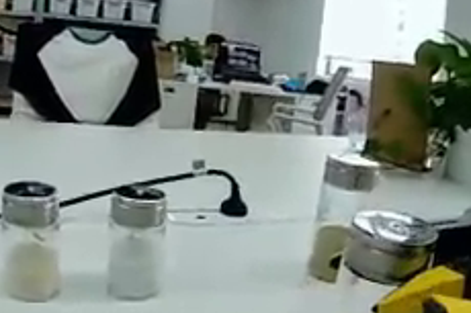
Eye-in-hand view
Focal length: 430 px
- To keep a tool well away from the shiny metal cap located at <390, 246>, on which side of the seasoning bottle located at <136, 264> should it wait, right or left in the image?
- left
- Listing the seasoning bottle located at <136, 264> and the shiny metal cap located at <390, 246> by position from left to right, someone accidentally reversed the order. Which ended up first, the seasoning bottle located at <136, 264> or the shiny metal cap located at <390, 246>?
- the shiny metal cap
